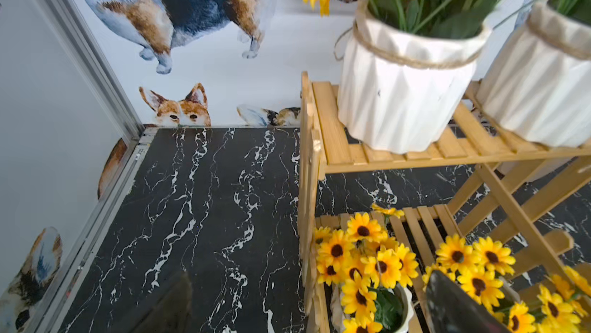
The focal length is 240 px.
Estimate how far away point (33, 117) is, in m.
0.38
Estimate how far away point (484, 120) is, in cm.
24.2
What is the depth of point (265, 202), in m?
0.47
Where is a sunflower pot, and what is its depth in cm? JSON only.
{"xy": [397, 101], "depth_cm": 15.3}
